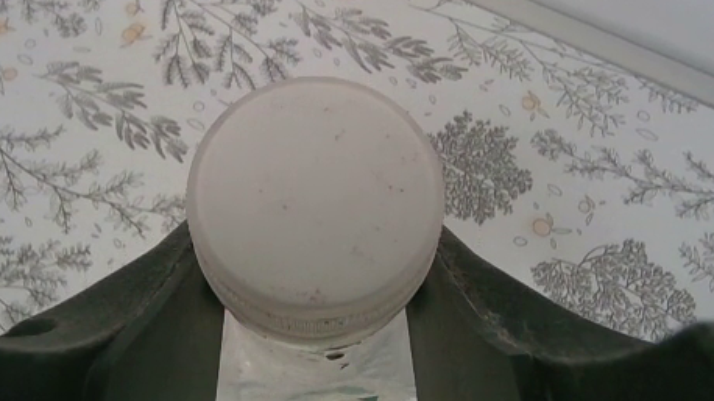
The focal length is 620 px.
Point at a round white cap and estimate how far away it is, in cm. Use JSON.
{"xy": [317, 181], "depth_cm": 9.9}
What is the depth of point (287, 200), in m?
0.098
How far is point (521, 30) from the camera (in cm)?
36.5
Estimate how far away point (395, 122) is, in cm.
10.5
